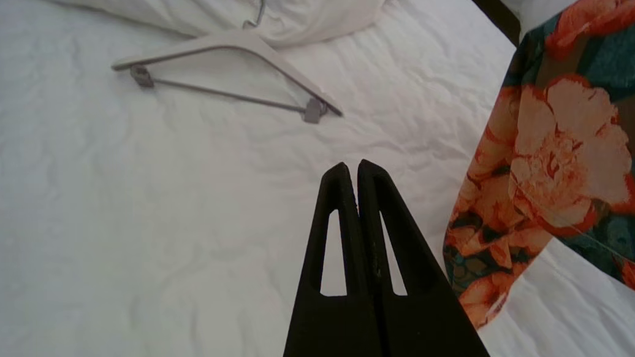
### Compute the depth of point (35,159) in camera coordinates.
Point (35,159) sits about 632 millimeters away.

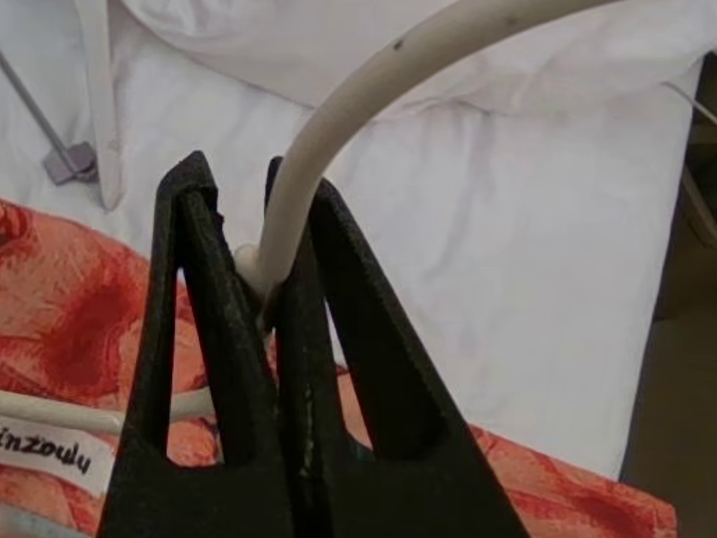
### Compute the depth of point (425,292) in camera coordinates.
Point (425,292) sits about 891 millimeters away.

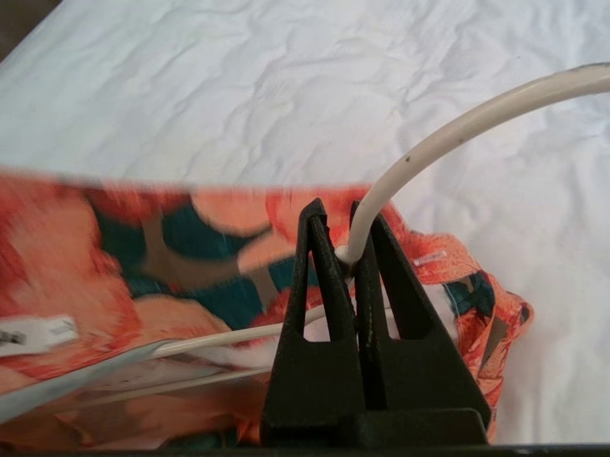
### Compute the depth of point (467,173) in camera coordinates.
Point (467,173) sits about 411 millimeters away.

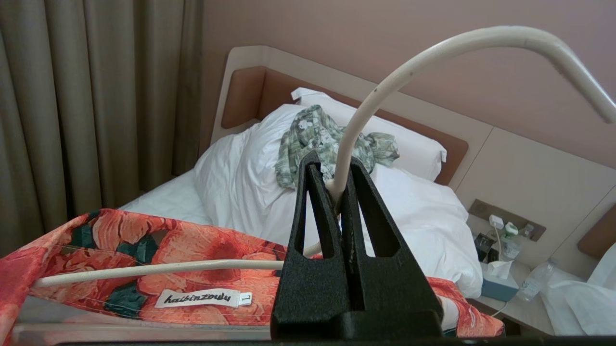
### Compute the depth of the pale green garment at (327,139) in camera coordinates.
The pale green garment at (327,139) sits about 1023 millimeters away.

